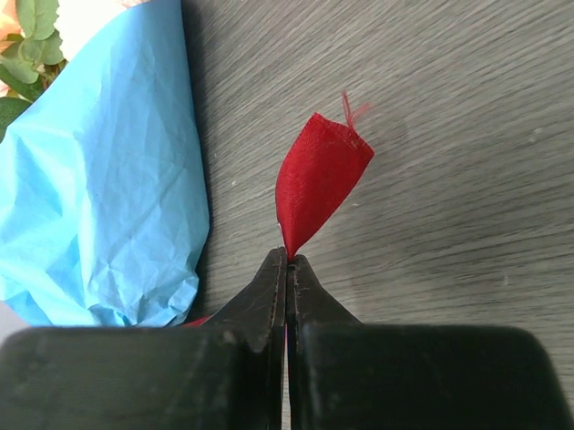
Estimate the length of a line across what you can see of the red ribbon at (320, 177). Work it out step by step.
Physical span ≈ 2.4 cm
Opposite edges: (286, 156), (347, 194)
Span in the image = sqrt((347 - 286)^2 + (194 - 156)^2) = 72 px
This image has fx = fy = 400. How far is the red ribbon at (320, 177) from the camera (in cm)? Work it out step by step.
Distance from the camera = focal length * physical span / span in the image = 400 * 2.4 / 72 = 13.3 cm
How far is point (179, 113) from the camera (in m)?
0.217
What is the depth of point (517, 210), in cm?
12.7
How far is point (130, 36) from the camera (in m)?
0.196
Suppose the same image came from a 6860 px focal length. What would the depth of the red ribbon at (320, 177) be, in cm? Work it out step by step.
Distance from the camera = focal length * physical span / span in the image = 6860 * 2.4 / 72 = 228.7 cm
